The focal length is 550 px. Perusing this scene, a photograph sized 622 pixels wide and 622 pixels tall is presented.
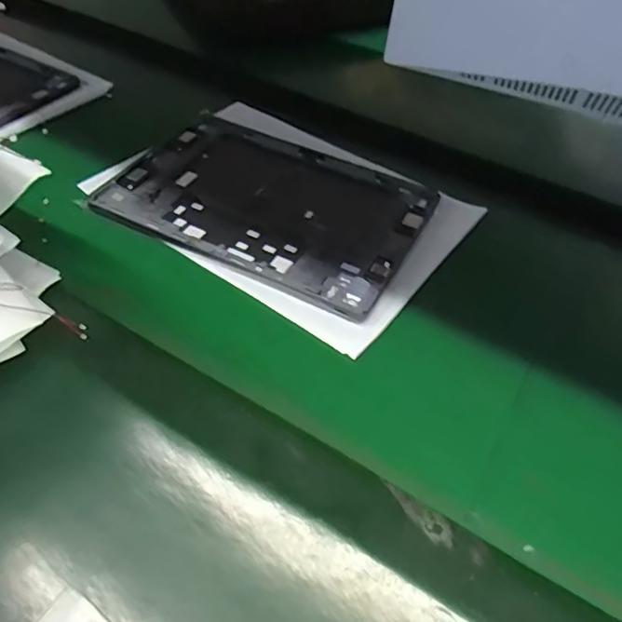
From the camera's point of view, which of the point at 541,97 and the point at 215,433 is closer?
the point at 215,433

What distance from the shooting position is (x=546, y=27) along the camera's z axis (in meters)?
0.47

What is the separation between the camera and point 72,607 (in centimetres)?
25.6

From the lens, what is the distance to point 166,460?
0.32 meters

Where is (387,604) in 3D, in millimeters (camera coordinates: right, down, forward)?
(37, 142, 266)

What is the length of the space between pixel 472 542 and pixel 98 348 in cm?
26.5

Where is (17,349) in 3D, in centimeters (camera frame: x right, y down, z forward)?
(-17.8, 2.3, 33.4)

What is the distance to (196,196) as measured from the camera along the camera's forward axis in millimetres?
466

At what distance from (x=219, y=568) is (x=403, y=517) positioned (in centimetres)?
9.9

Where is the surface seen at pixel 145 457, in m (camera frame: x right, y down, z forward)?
(-0.097, 0.086, 0.322)

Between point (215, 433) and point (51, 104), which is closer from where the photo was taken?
point (215, 433)

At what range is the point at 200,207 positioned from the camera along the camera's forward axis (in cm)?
46.1

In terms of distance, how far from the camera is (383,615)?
10.36 inches

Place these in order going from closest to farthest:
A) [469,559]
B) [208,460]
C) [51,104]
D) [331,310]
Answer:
1. [469,559]
2. [208,460]
3. [331,310]
4. [51,104]

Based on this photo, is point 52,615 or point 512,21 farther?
point 512,21

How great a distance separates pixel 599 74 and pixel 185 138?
0.38m

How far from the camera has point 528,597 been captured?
0.27 m

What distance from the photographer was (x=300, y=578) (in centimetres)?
27.4

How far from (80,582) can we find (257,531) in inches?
3.68

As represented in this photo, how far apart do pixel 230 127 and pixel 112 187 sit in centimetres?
14.1

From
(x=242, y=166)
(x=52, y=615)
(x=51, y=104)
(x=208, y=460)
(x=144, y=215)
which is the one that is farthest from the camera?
(x=51, y=104)

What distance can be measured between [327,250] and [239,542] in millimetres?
229

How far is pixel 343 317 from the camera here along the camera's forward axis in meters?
0.39
